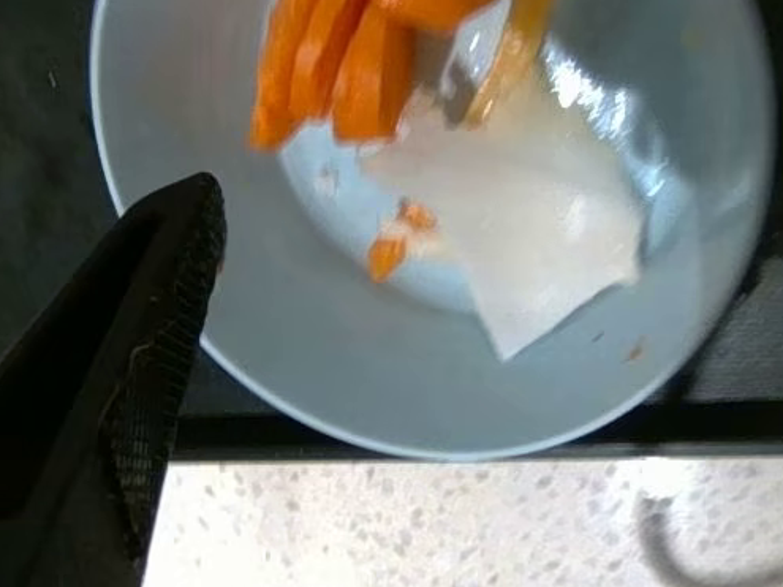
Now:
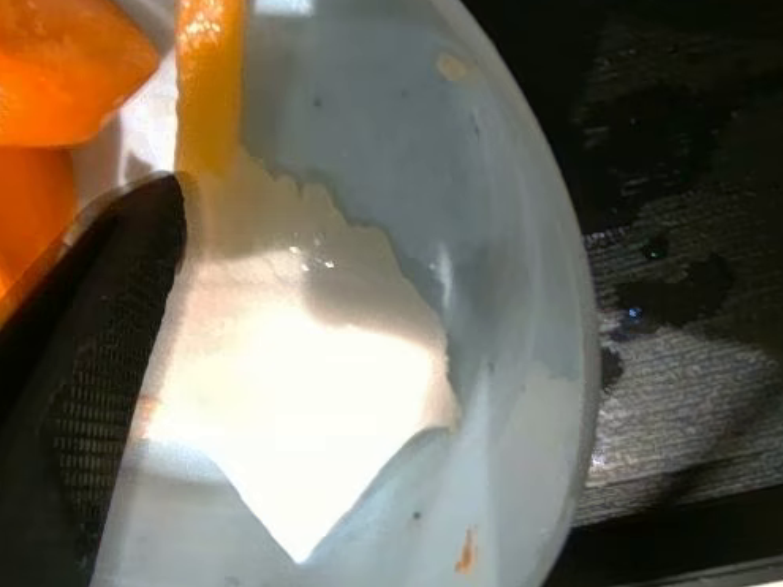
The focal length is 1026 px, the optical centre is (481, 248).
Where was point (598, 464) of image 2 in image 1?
[722, 357]
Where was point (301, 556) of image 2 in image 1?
[506, 356]
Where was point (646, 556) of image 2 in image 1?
[744, 430]
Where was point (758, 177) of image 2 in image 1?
out of view
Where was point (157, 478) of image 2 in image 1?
[407, 295]
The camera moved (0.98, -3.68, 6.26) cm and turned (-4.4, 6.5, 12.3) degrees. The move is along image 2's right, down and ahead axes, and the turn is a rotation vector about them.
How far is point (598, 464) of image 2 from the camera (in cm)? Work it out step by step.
In image 1: (722, 357)
Lens distortion: small
With the camera's turn undone = (722, 357) rotated by (4.4, -6.5, -12.3) degrees = (611, 237)
Parallax in y = 237 - 464 = -227 px
Pixels from centre = 237 - 248 = -11 px
Depth = (focal length · move down - pixels from centre · move ahead) / parallax = (1026 · (-3.68) - (-11) · 6.26) / (-227) = (-3775.68 - (-68.86)) / (-227) = -3706.82 / (-227) = 16.3 cm
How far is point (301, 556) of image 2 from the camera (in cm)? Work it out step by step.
In image 1: (506, 356)
Lens distortion: small
With the camera's turn undone = (506, 356) rotated by (4.4, -6.5, -12.3) degrees = (404, 282)
Parallax in y = 282 - 556 = -274 px
Pixels from centre = 282 - 248 = 34 px
Depth = (focal length · move down - pixels from centre · move ahead) / parallax = (1026 · (-3.68) - 34 · 6.26) / (-274) = (-3775.68 - 212.84) / (-274) = -3988.52 / (-274) = 14.6 cm
